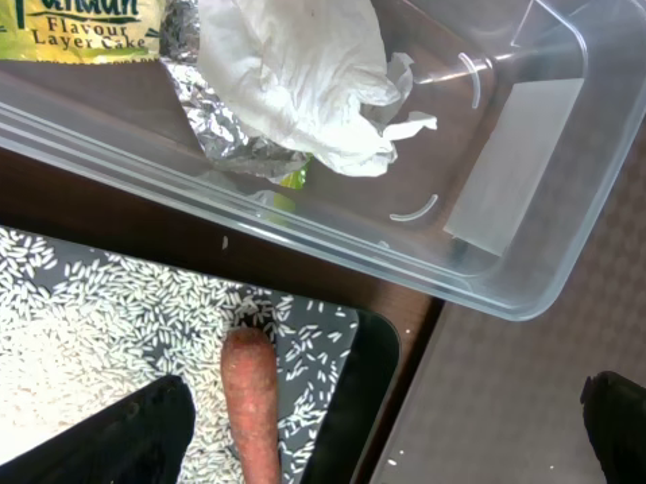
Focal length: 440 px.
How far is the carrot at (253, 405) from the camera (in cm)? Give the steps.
Real size: about 2.4 cm
Edge pixels: (227, 406), (275, 405)
Size in the image = sqrt((275 - 227)^2 + (406 - 405)^2) = 48 px
Distance from the camera = focal length * real size / size in the image = 440 * 2.4 / 48 = 22.0 cm
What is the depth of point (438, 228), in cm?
26.3
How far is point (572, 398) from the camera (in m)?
0.338
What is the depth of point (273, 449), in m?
0.234
